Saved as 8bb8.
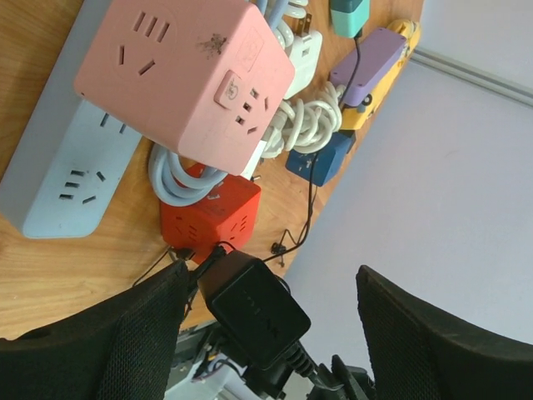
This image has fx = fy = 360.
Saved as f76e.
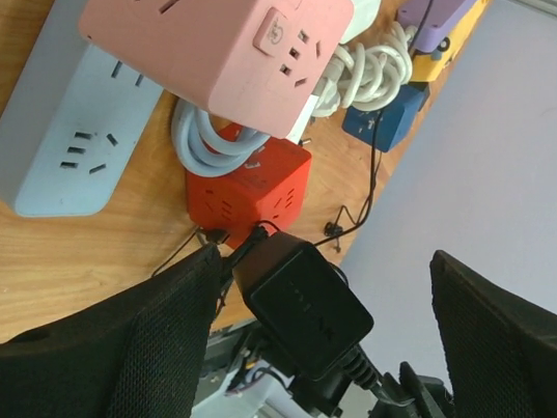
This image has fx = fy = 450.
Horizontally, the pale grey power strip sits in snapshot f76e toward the left.
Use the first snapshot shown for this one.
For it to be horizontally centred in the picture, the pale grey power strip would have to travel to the right.
